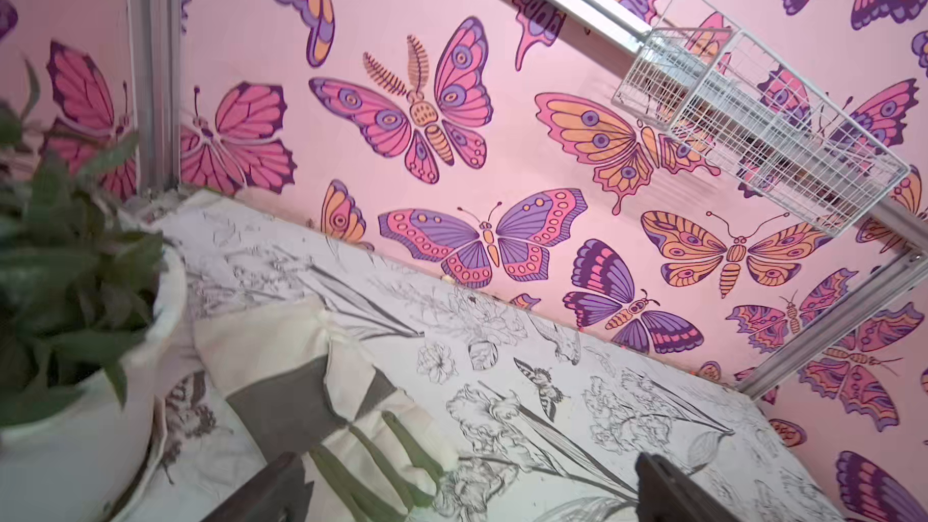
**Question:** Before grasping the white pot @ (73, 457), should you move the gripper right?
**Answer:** no

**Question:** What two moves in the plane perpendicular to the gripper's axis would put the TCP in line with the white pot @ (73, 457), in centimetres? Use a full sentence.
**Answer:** To line the gripper up with the white pot @ (73, 457) in its own frame, it should move 18.8 centimetres left and 5.5 centimetres down.

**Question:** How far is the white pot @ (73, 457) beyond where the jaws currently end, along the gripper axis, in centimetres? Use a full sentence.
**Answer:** The gripper's remaining advance to be level with the white pot @ (73, 457) is 4.6 centimetres.

